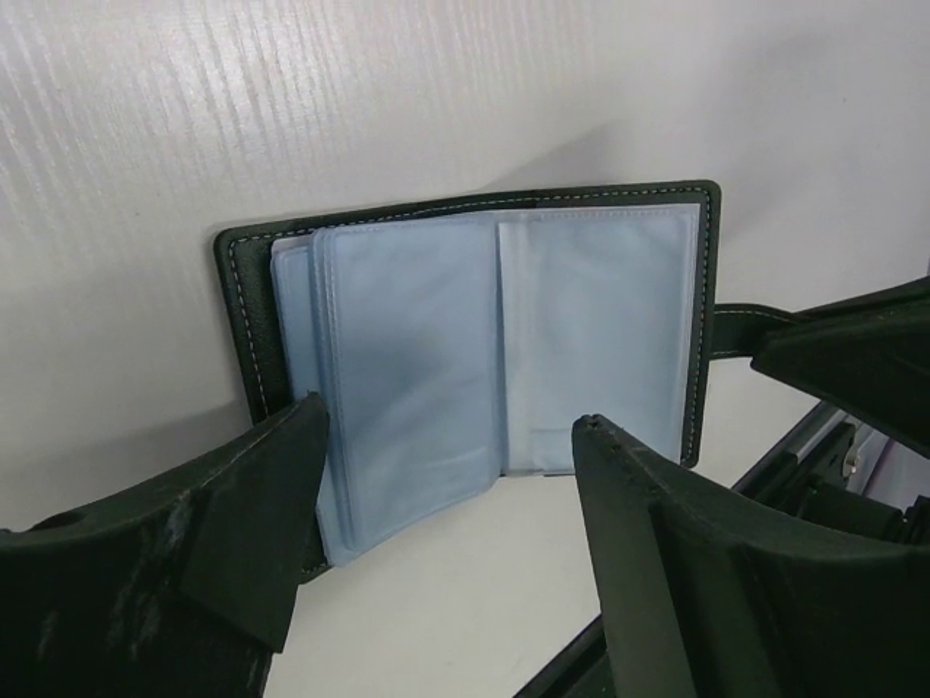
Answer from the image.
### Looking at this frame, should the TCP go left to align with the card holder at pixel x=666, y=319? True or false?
false

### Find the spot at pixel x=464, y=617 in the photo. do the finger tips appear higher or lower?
higher

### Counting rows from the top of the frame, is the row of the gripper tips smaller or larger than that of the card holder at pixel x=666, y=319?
larger

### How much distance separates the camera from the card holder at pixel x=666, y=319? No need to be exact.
7 inches

